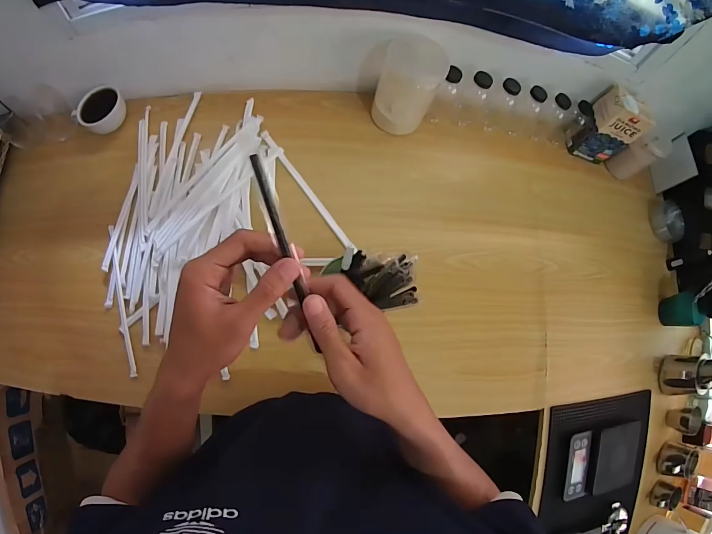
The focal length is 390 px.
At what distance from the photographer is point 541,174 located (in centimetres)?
67.1

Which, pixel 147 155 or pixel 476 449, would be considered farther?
pixel 476 449

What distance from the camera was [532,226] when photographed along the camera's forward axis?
64.3cm

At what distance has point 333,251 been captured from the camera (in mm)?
587

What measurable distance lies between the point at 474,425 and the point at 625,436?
74.8 cm

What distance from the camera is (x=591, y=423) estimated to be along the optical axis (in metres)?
0.56

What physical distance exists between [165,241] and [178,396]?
324 mm

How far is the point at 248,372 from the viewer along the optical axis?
1.691 ft

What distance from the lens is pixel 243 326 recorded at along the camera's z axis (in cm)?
27.2

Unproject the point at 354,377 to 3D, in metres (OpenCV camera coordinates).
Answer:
(0.000, 0.086, 0.292)

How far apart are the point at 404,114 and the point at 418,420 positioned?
0.47 m

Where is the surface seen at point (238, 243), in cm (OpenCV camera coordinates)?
(-8.7, -1.8, 27.7)

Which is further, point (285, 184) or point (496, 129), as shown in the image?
point (496, 129)

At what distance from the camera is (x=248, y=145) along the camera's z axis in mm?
575

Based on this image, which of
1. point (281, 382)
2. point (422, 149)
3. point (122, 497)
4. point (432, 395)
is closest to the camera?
point (122, 497)

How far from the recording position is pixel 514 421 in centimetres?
130.3

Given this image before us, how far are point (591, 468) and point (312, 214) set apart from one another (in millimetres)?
673

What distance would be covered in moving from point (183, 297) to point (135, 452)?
17.1 centimetres

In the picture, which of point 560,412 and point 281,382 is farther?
point 560,412

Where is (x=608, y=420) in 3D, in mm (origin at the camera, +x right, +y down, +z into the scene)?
(488, 268, 570)

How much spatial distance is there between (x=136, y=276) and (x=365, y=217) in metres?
0.37

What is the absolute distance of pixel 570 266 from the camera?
638 mm

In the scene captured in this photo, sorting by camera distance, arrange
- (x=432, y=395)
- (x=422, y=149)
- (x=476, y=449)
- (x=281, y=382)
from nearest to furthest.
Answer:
1. (x=281, y=382)
2. (x=432, y=395)
3. (x=422, y=149)
4. (x=476, y=449)
